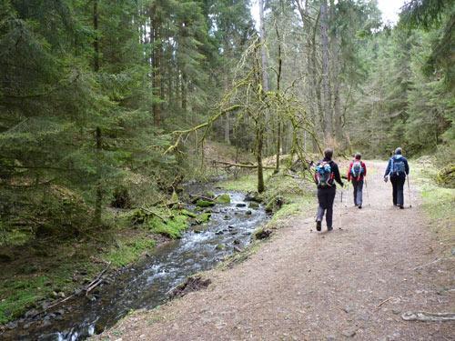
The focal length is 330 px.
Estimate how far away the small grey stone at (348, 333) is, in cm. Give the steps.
Endpoints: (341, 333), (357, 329)
Real size ≈ 19.8 cm
Size in the image = √((357 - 341)² + (333 - 329)²) = 16 px
Depth = focal length × real size / size in the image = 330 × 19.8 / 16 = 408.4 cm
